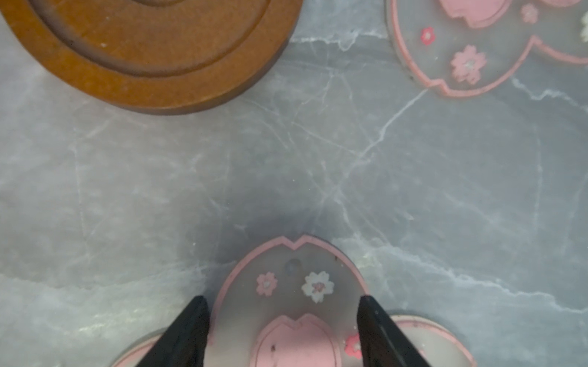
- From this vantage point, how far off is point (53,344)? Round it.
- 9 centimetres.
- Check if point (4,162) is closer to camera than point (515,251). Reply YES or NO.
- YES.
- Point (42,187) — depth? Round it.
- 9 centimetres.
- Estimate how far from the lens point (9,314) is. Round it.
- 9 centimetres.
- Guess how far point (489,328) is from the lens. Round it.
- 12 centimetres.
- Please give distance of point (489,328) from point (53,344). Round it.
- 18 centimetres.
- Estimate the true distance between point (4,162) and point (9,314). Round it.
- 5 centimetres.
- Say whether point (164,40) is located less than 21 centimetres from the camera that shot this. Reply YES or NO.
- YES.
